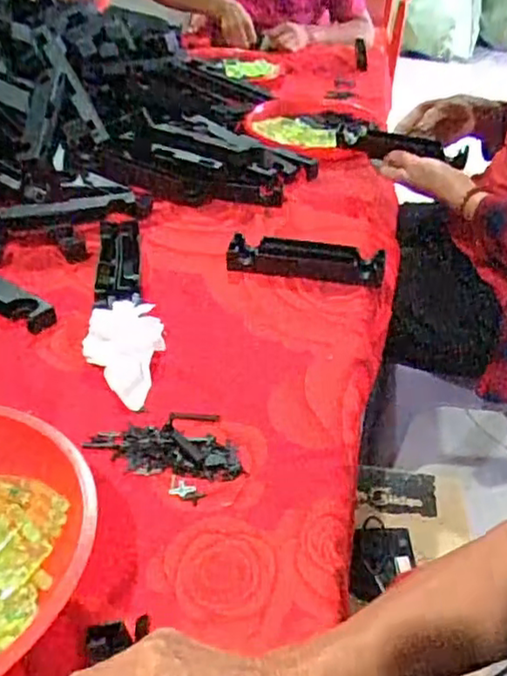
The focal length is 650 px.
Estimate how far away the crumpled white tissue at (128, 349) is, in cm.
62.6
